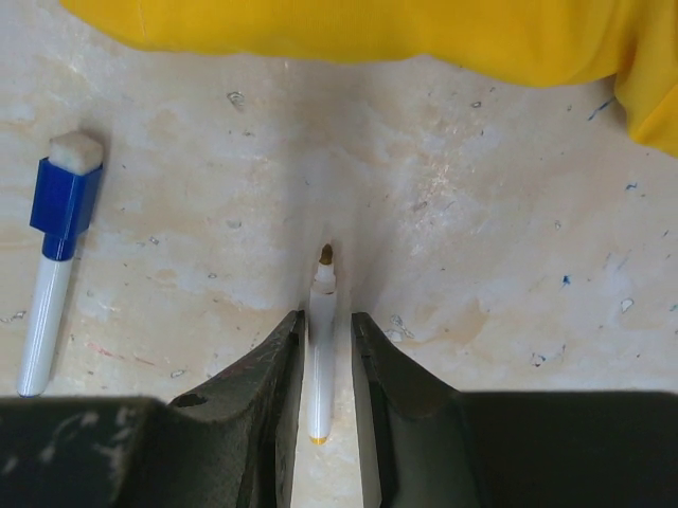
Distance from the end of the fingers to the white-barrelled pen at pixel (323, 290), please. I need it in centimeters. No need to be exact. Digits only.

1

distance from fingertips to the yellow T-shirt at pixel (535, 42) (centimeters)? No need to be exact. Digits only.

10

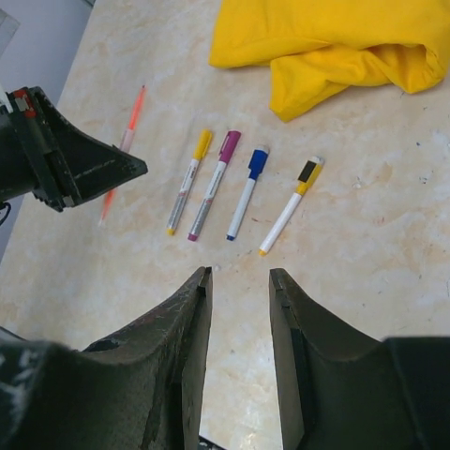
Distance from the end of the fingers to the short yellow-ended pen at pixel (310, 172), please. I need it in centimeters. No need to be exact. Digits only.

23

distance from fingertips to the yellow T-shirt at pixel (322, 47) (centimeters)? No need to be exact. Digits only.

31

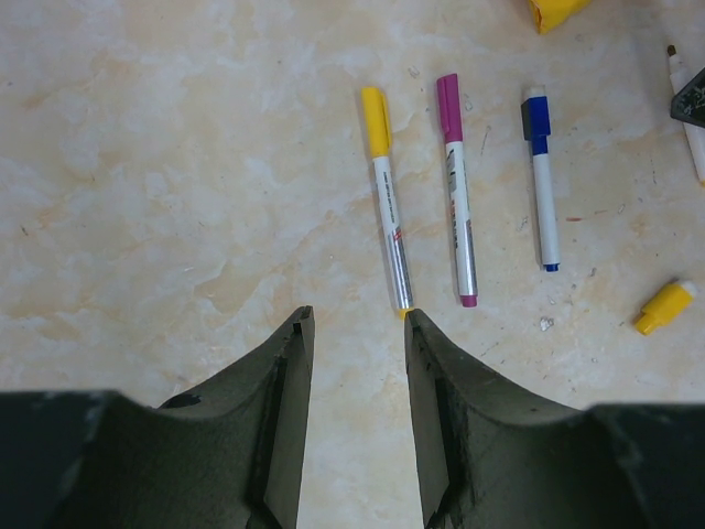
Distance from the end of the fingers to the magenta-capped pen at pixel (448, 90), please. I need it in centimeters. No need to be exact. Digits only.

17

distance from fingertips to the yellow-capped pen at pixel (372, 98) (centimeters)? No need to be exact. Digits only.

16

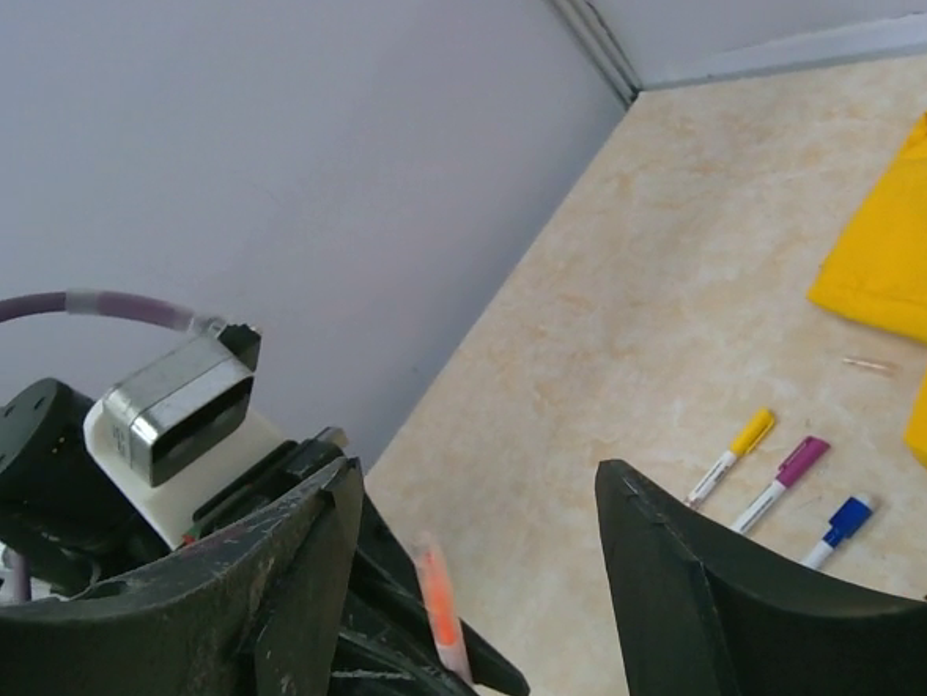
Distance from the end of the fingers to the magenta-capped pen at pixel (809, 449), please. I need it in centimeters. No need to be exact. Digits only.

35

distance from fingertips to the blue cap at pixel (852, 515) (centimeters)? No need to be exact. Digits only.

33

